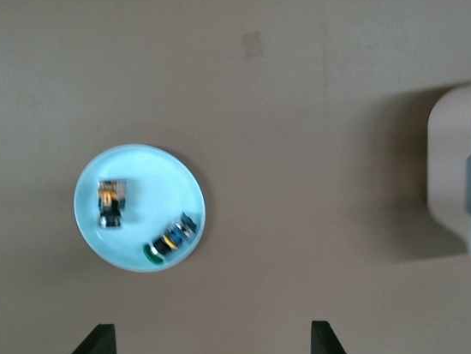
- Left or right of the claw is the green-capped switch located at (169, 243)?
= left
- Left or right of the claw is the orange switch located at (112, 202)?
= left
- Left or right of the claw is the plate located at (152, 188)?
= left
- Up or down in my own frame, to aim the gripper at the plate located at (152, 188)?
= up
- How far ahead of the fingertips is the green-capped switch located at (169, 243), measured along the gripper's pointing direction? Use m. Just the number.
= 0.299
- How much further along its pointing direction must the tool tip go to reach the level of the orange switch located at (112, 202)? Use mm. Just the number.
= 288
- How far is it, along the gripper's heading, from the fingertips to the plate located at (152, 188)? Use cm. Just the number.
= 32.2
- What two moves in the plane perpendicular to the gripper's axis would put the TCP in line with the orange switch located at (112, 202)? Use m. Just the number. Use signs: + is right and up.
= [-0.158, 0.039]
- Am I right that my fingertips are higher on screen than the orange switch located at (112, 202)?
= no
